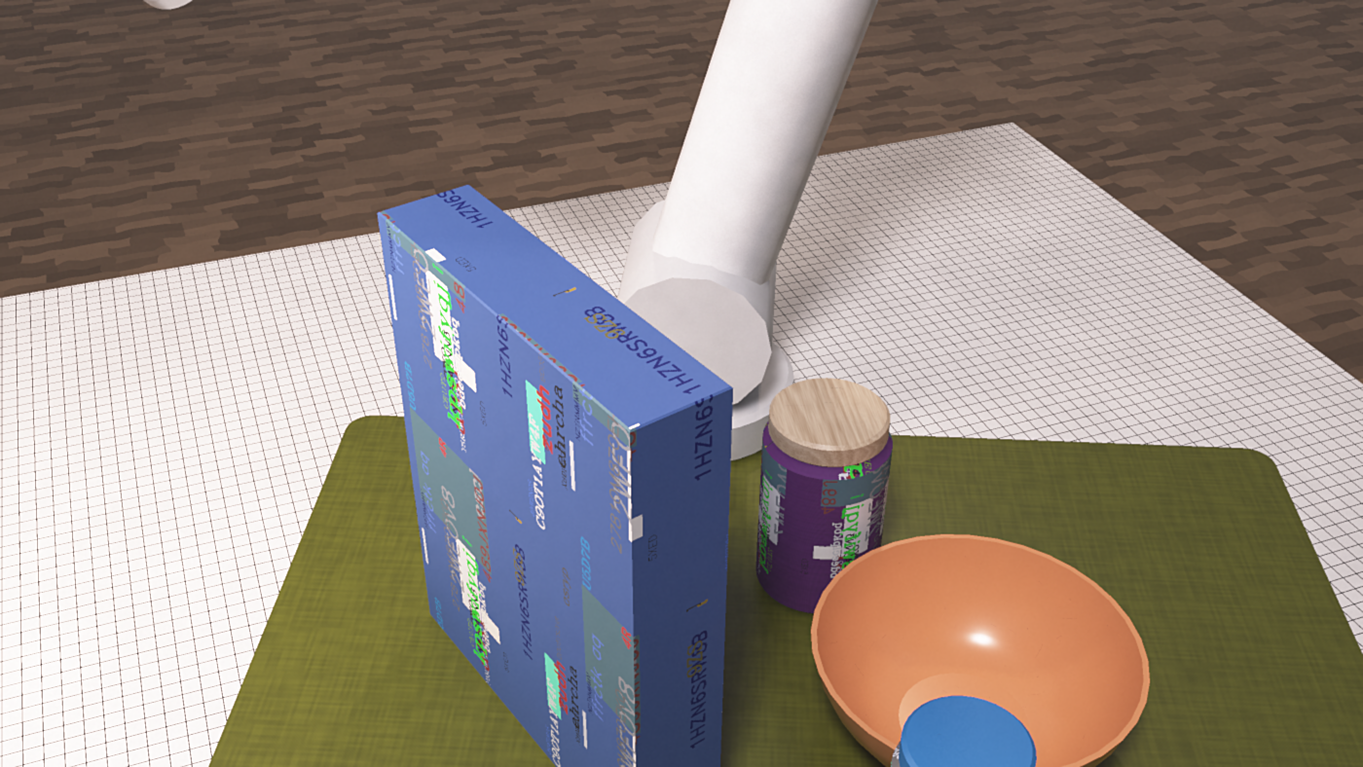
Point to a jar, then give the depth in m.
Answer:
(820, 487), 0.783 m

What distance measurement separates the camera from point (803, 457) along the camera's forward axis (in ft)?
2.56

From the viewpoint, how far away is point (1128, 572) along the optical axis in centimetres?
87.7

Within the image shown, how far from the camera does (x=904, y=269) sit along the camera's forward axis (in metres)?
1.17

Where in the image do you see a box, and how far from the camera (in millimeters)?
[562, 488], 618 millimeters

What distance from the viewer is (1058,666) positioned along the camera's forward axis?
2.583 ft

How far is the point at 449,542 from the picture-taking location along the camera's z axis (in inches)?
30.26

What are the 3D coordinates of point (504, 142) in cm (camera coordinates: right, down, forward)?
(-41.2, -56.2, 331.7)

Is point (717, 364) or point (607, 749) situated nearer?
point (607, 749)

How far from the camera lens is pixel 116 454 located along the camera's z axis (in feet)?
3.17

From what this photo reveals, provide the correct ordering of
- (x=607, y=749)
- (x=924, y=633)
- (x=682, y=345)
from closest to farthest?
1. (x=607, y=749)
2. (x=924, y=633)
3. (x=682, y=345)

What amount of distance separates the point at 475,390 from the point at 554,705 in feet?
0.57

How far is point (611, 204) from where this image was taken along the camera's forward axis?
126.0 centimetres

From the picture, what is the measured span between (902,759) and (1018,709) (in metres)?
0.19

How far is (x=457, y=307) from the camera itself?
25.41 inches

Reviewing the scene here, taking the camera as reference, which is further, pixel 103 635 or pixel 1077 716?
pixel 103 635

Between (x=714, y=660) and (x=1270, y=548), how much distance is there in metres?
0.43

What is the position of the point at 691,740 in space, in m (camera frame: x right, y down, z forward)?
(0.005, 0.170, 0.677)

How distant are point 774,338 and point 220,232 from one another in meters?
2.16
